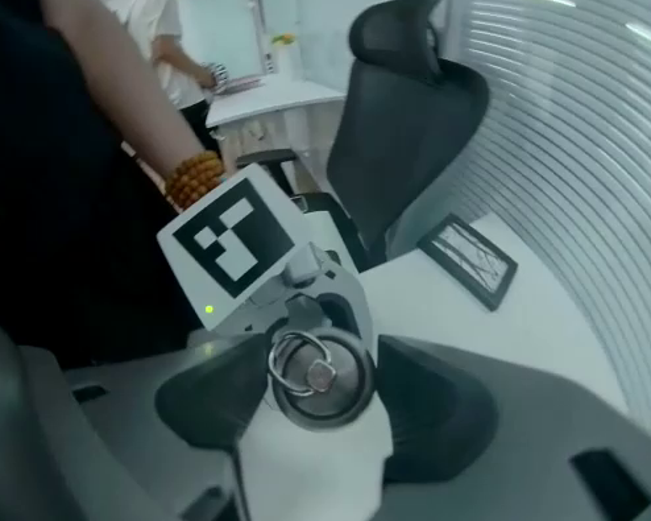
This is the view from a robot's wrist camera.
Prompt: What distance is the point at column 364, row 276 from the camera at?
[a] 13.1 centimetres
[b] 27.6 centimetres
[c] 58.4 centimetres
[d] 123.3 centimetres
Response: b

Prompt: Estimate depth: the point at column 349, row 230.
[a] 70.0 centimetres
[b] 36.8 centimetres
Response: a

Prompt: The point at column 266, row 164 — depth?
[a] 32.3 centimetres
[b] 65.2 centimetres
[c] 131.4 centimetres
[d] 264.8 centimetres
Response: b

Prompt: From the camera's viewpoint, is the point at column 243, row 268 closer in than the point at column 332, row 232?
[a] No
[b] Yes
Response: b

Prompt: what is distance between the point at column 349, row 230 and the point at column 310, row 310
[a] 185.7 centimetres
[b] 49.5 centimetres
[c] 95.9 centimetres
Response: b

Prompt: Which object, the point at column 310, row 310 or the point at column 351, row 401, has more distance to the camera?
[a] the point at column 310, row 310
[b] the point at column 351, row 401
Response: a

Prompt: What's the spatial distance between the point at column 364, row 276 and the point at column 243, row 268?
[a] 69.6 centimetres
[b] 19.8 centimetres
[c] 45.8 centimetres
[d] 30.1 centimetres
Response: b

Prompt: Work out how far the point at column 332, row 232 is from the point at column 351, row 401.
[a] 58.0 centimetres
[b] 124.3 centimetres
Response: a

